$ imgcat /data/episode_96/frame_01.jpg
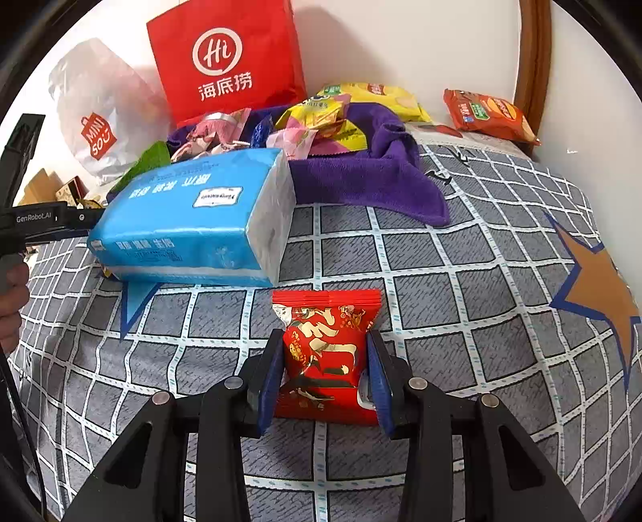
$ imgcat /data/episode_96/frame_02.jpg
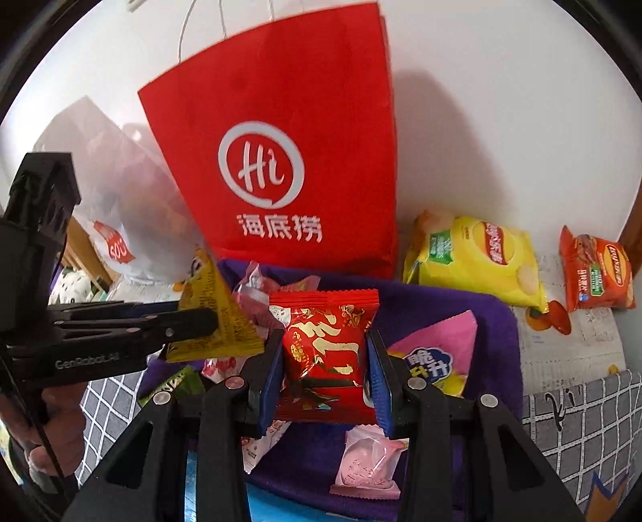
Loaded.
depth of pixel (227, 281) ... 288 millimetres
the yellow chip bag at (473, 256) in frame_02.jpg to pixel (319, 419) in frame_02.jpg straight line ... 227 millimetres
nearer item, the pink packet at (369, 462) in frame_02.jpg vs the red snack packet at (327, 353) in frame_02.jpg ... the red snack packet
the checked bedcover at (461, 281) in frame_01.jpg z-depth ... 142 millimetres
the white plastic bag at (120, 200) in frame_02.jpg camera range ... 212 millimetres
